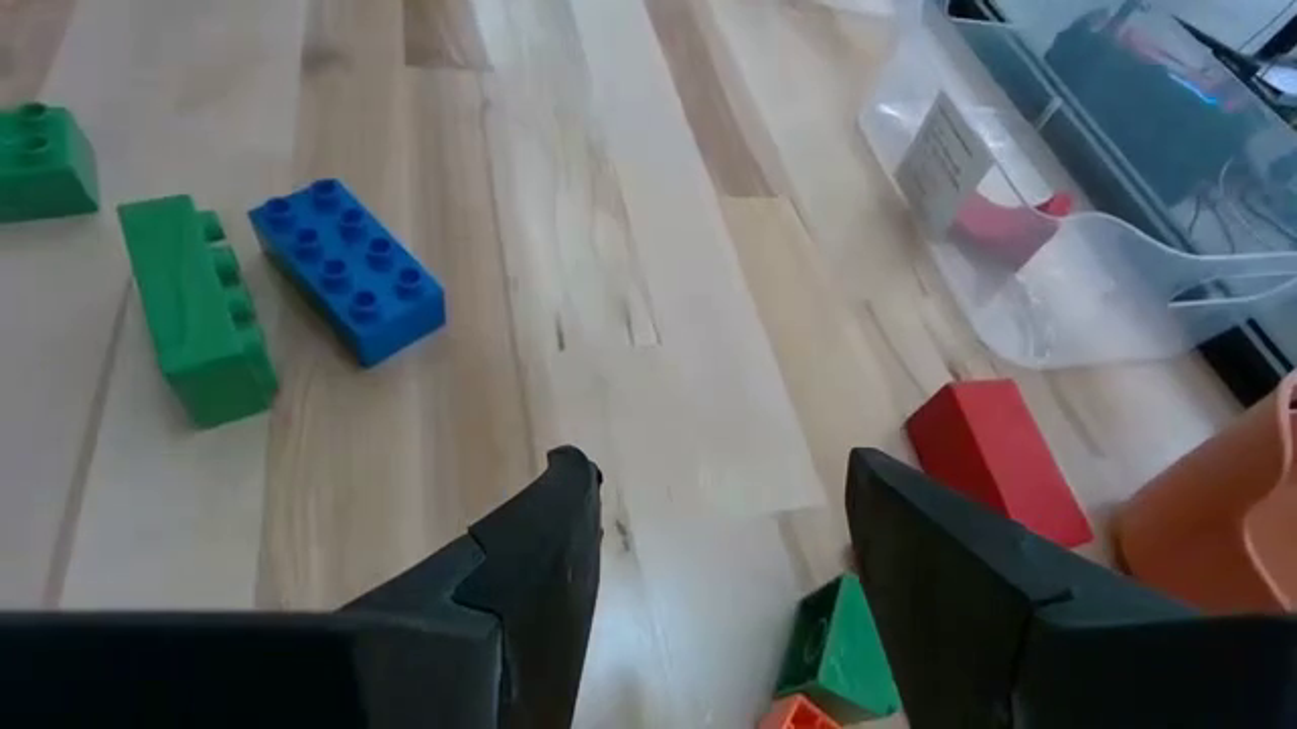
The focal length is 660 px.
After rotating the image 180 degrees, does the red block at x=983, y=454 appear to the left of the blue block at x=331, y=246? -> yes
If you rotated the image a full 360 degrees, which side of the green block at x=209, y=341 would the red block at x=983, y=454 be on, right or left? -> right
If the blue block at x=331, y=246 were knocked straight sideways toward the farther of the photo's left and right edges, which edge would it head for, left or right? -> right
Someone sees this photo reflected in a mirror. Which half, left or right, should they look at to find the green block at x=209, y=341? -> right
